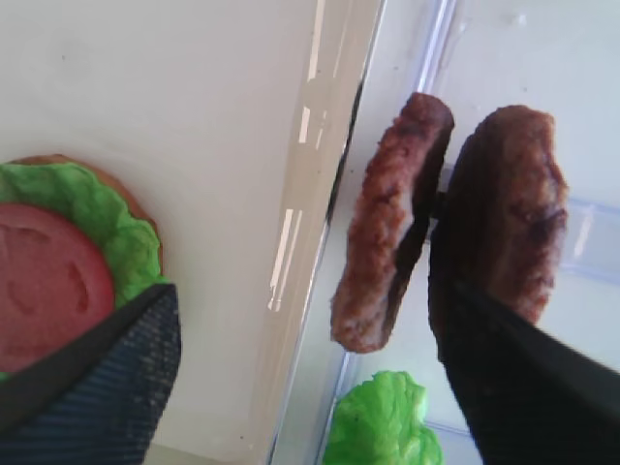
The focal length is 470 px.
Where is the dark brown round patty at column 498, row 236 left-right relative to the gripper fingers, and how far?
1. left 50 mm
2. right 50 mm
2
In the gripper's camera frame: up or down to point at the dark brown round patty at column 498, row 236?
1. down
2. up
2
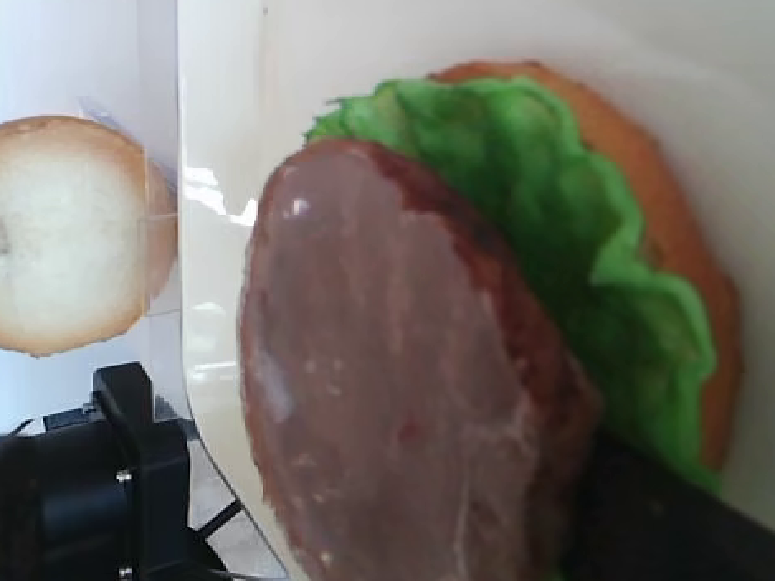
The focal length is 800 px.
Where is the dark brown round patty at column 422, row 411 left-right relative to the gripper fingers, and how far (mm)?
right 18 mm
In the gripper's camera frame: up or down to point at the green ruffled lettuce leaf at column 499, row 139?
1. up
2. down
1
